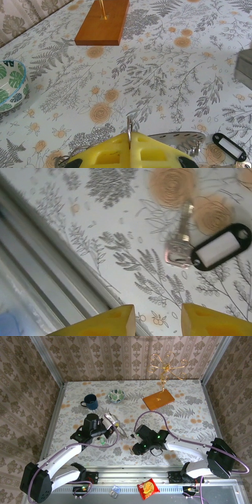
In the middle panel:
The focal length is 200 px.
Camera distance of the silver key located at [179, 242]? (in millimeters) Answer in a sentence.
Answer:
Along the camera's viewing axis, the silver key located at [179, 242] is 162 millimeters out.
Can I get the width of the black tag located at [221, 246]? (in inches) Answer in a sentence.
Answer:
The black tag located at [221, 246] has a width of 0.8 inches.
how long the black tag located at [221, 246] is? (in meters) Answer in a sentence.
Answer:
The estimated length of the black tag located at [221, 246] is 0.048 meters.
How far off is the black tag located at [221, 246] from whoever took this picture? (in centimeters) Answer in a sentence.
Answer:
The depth of the black tag located at [221, 246] is 15.0 centimeters.
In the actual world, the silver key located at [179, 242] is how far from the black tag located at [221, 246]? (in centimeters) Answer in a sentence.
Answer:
Between the silver key located at [179, 242] and the black tag located at [221, 246], the distance is 3.3 centimeters.
